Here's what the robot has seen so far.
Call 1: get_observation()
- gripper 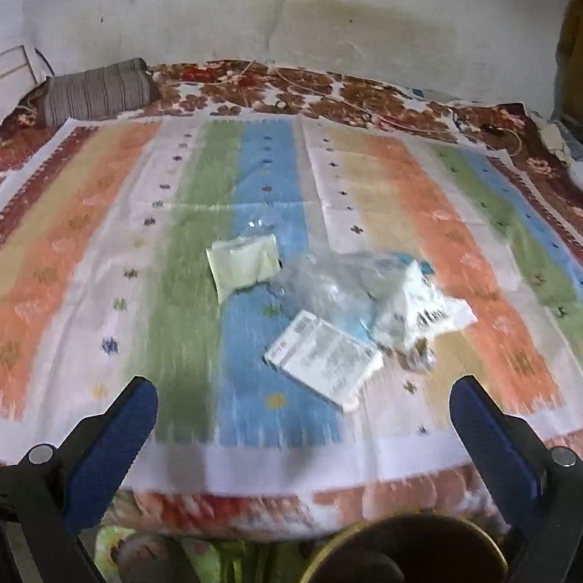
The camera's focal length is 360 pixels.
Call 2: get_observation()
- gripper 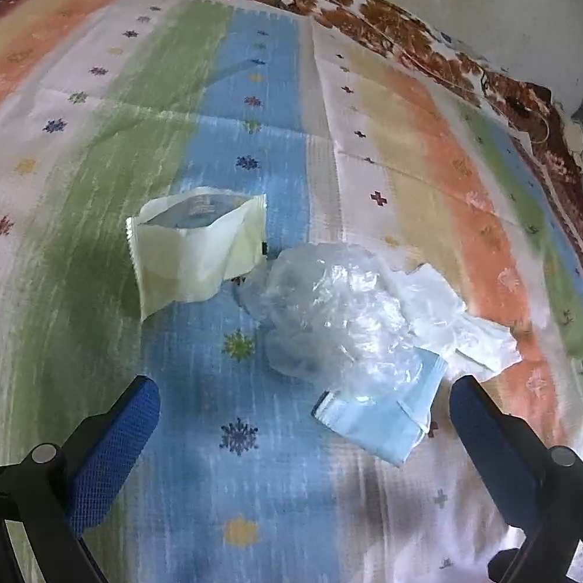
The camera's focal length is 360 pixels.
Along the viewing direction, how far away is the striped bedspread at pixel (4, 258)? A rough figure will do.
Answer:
18 cm.
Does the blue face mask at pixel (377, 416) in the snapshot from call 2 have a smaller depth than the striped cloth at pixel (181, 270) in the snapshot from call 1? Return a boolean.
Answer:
True
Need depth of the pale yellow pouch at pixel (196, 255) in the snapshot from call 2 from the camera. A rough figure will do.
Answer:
19 cm.
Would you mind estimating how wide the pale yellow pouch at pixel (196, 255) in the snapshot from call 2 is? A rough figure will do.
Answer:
6 cm.
